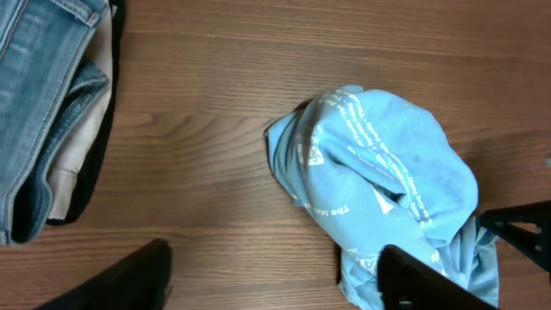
How far forward along the tool axis does the black garment at (89, 173) sit relative to the gripper's fingertips? No need to be exact. Write numbers in words.

Six inches

side-to-side offset of the black garment at (89, 173) from fingertips
No need to be exact. Write numbers in words.

Left by seven inches

